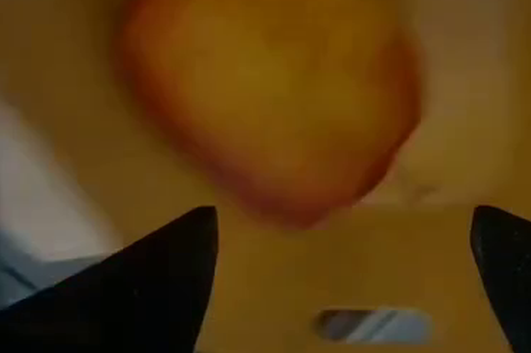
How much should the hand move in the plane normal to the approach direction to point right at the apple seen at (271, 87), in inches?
Left: 0.9in, then up: 1.0in.
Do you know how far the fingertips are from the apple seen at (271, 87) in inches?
Approx. 2.1in.
